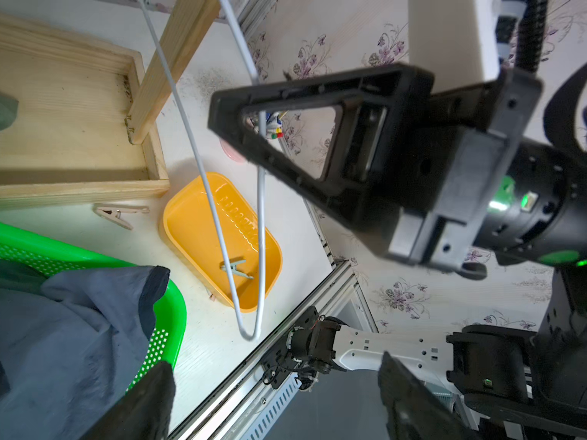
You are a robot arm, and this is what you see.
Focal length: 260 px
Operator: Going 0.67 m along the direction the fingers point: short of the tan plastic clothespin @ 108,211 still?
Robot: No
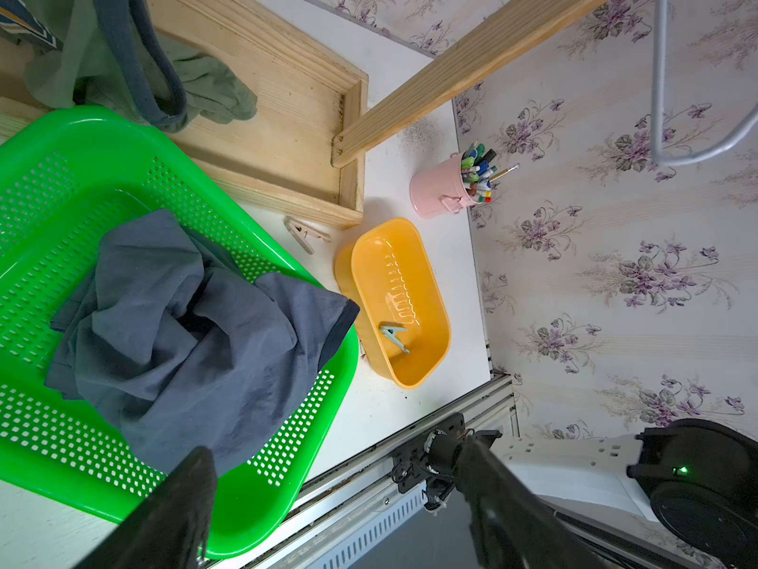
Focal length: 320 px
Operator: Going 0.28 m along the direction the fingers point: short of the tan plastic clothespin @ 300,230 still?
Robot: Yes
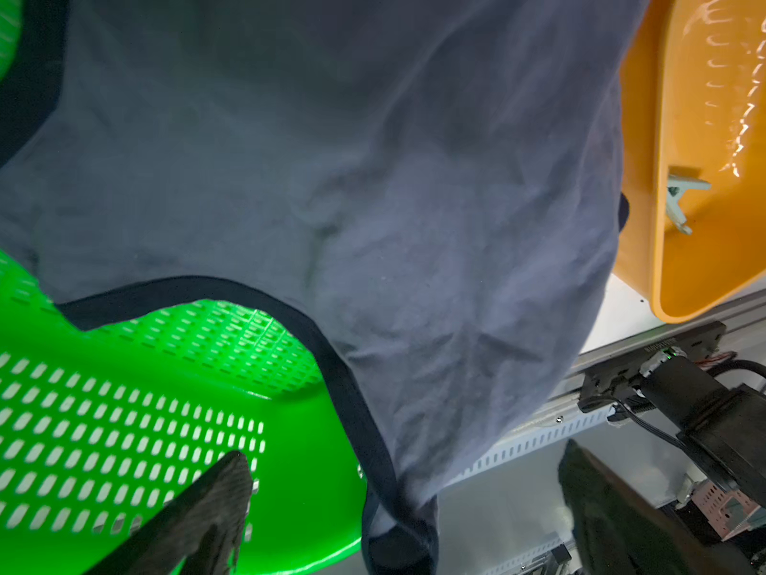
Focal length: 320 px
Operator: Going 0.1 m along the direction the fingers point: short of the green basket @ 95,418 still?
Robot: No
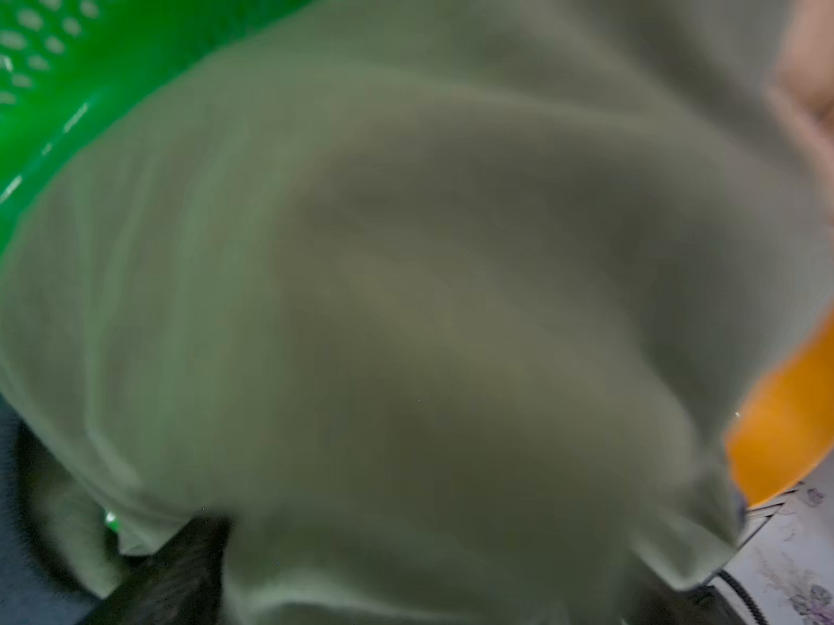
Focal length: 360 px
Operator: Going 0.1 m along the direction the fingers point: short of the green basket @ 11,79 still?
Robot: No
